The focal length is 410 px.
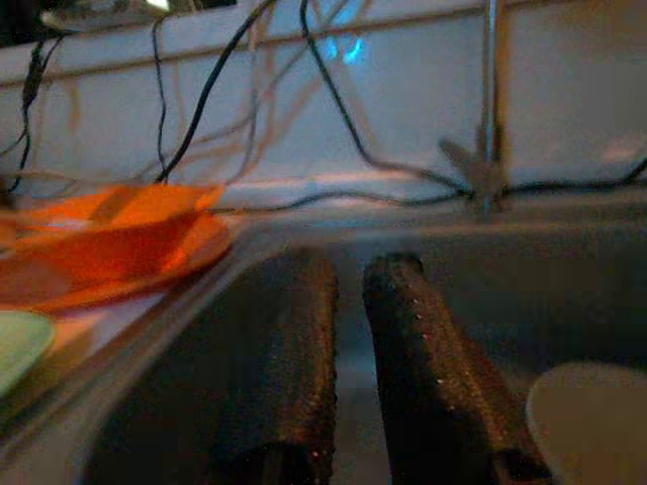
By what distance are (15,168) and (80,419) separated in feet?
1.83

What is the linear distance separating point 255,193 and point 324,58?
181 millimetres

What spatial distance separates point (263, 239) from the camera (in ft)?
1.38

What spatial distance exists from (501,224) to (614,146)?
16.2 centimetres

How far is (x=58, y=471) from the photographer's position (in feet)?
0.52

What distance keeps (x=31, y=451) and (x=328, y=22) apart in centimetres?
42.8

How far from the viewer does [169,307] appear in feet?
0.95

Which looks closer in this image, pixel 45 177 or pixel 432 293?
pixel 432 293

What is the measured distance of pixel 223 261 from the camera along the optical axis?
37.0 cm

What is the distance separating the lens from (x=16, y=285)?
0.34 m

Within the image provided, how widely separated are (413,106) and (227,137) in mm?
229

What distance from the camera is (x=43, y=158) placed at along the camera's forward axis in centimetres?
57.8

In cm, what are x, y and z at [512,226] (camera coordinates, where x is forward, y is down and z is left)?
(38.4, -0.8, -18.1)

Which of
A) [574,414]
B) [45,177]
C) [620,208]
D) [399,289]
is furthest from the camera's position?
[45,177]

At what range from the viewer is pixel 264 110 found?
48.7cm

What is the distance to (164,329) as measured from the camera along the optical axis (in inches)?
10.32

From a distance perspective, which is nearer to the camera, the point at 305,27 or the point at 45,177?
the point at 305,27

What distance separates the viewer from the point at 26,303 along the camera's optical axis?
0.31 metres

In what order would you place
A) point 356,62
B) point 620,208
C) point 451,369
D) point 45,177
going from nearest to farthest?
point 451,369
point 620,208
point 356,62
point 45,177

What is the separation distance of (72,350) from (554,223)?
0.40 metres

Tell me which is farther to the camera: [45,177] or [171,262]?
[45,177]

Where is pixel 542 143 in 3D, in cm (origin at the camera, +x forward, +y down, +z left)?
(43.9, -9.9, -24.0)

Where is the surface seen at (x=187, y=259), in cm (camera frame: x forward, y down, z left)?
(35.1, 2.1, 11.7)
